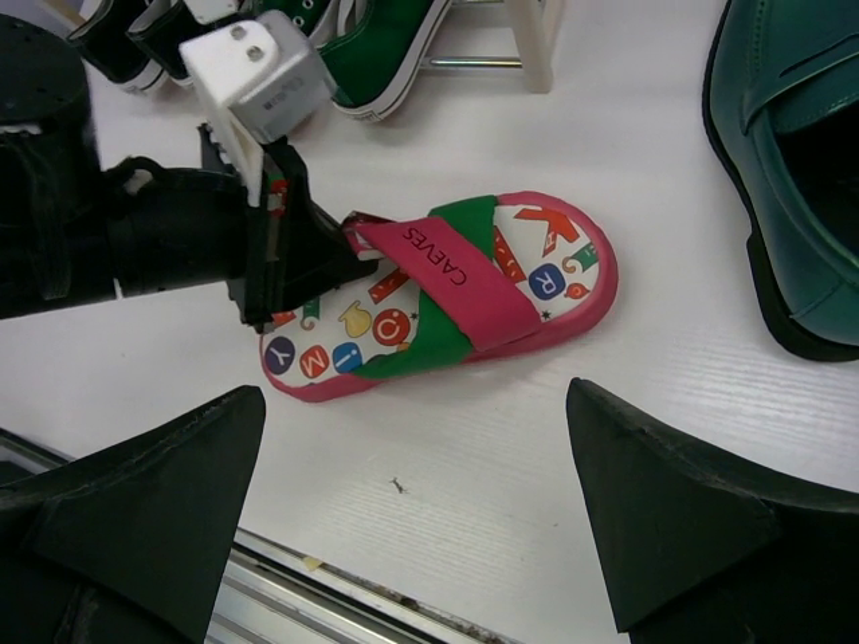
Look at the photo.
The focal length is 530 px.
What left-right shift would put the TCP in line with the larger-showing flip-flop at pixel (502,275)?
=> Right: 4.8 centimeters
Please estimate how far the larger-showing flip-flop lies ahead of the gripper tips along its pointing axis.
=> 14.4 centimeters
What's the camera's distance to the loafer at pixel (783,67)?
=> 29.5 centimeters
